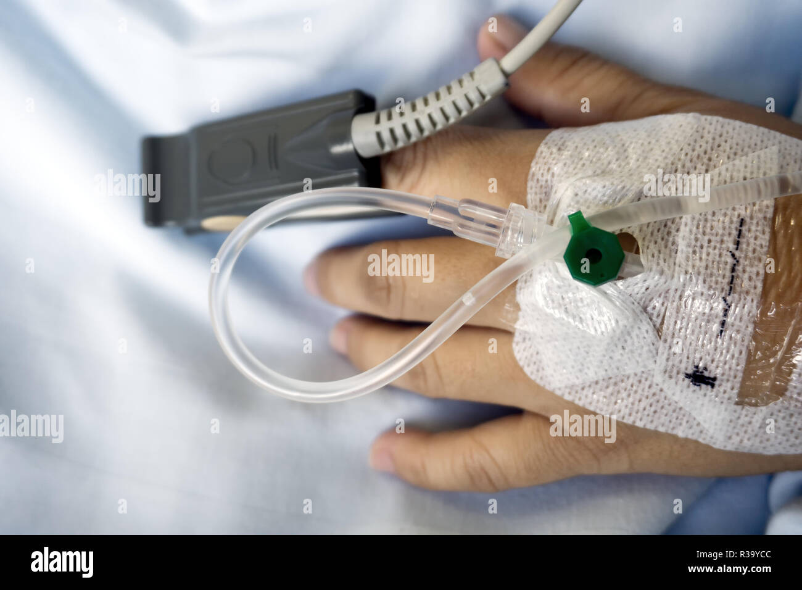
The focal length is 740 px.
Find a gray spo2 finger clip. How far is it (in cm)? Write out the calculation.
Pixel: (256, 160)
Edges: (144, 199), (373, 109)
Size in pixels = √((373 - 144)² + (199 - 109)²) = 246 px
Actual size ≈ 5.9 cm
Depth = focal length · actual size / size in pixels = 740 · 5.9 / 246 = 17.7 cm
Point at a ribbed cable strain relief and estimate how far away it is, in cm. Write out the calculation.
Pixel: (427, 112)
Edges: (355, 146), (504, 75)
Size in pixels = √((504 - 355)² + (146 - 75)²) = 165 px
Actual size ≈ 3.7 cm
Depth = focal length · actual size / size in pixels = 740 · 3.7 / 165 = 16.6 cm
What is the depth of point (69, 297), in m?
0.19
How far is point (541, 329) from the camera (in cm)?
16.8
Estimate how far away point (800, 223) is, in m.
0.15
